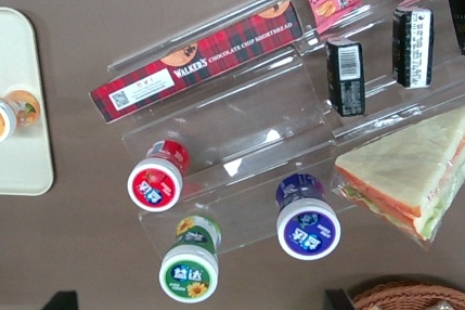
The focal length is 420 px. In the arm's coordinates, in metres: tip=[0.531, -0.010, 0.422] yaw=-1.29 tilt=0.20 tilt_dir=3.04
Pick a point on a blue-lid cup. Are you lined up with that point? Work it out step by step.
Blue-lid cup: pixel (309, 228)
Spot straight below the gripper: (248, 90)
Offset right in the image: about 0.061 m
Offset up in the image: about -0.081 m
Image right, in the arm's axes = (cos(yaw), sin(yaw)) = (cos(-1.29), sin(-1.29)) = (0.277, -0.961)
Image up, in the arm's axes = (-sin(yaw), cos(yaw)) = (0.961, 0.277)
Move = offset right * image right + offset up * image up = 0.061 * (0.277, -0.961) + (-0.081) * (0.961, 0.277) = (-0.061, -0.081) m
Target = tip + move = (0.531, -0.010) + (-0.061, -0.081) = (0.470, -0.091) m
Length of the move = sqrt((-0.061)^2 + (-0.081)^2) = 0.101 m
Lined up (within 0.02 m)? 0.101 >= 0.02, so no
